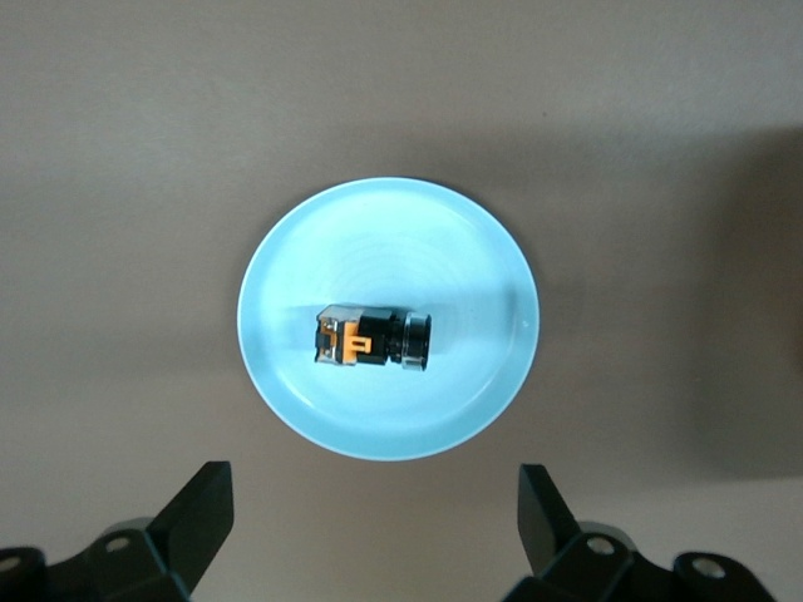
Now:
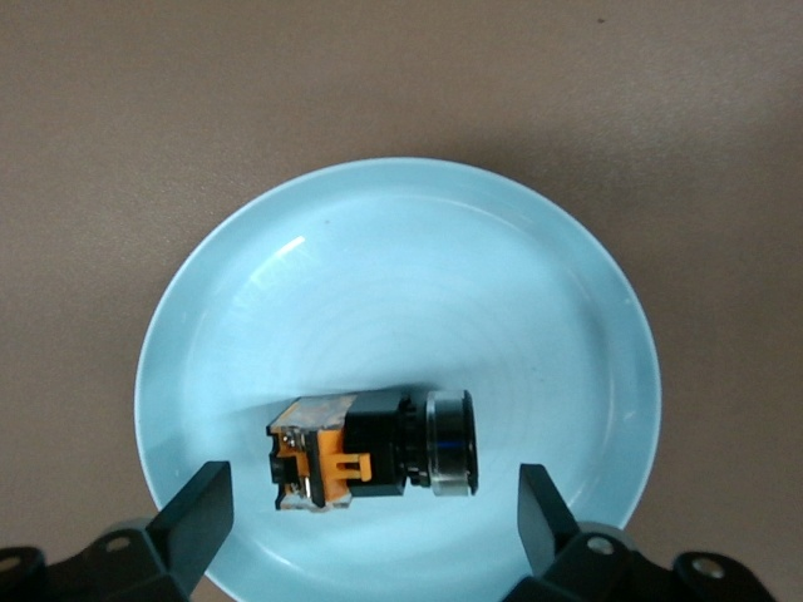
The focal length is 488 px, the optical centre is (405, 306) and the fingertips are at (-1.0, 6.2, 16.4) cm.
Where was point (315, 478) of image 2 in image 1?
[339, 347]
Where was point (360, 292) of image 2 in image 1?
[377, 249]
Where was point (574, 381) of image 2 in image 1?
[493, 322]
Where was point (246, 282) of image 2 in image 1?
[311, 232]
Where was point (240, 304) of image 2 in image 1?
[306, 244]
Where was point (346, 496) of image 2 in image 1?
[354, 360]
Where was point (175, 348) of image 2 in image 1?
[265, 265]
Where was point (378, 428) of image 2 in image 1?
[378, 326]
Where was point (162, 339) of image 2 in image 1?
[260, 259]
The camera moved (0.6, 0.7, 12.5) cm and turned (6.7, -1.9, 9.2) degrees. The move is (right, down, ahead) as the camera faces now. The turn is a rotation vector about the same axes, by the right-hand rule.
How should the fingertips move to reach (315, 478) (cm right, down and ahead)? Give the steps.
In image 1: (339, 347)
Lens distortion: small
Without the rotation = (339, 347) rotated by (-6.7, 1.9, -9.2) degrees = (366, 414)
Shift in y = 414 - 478 = -64 px
Pixels from centre = 414 - 306 = 108 px
Depth = (focal length * move down - pixels from centre * move ahead) / shift = (488 * 0.7 - 108 * 12.5) / (-64) = (341.6 - 1350) / (-64) = -1008.4 / (-64) = 15.8 cm
Right of the camera = (x - centre x) * depth / focal length = (315 - 405) * 15.8 / 488 = -2.9 cm
Down from the camera = (y - centre y) * depth / focal length = (478 - 306) * 15.8 / 488 = 5.6 cm
From the fingertips = (right, down, depth) - fingertips = (-2.9, 5.6, 15.8) - (-1.0, 6.2, 16.4) = (-1.9, -0.6, -0.6) cm
Is that point where the fingertips would close? yes
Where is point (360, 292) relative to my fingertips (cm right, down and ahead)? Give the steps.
In image 1: (377, 249)
Lens distortion: small
Without the rotation = (377, 249) rotated by (-6.7, 1.9, -9.2) degrees = (389, 310)
Shift in x = 389 - 360 = 29 px
Pixels from centre = 389 - 405 = -16 px
Depth = (focal length * move right - pixels from centre * move ahead) / shift = (488 * 0.6 - (-16) * 12.5) / 29 = (292.8 - (-200)) / 29 = 492.8 / 29 = 17.0 cm
Right of the camera = (x - centre x) * depth / focal length = (360 - 405) * 17.0 / 488 = -1.6 cm
Down from the camera = (y - centre y) * depth / focal length = (292 - 306) * 17.0 / 488 = -0.5 cm
From the fingertips = (right, down, depth) - fingertips = (-1.6, -0.5, 17.0) - (-1.0, 6.2, 16.4) = (-0.6, -6.7, 0.6) cm
Is that point where the fingertips would close? no
